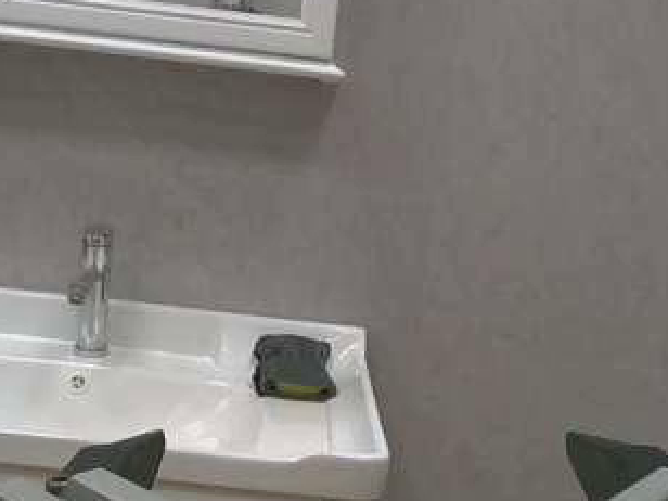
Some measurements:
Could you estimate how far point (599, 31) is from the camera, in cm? It's about 123 cm away.
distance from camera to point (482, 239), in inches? 50 in, roughly.
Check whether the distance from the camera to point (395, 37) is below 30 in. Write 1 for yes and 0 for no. 0
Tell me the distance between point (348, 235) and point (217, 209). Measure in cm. 20 cm
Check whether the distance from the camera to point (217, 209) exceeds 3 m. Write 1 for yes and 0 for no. 0
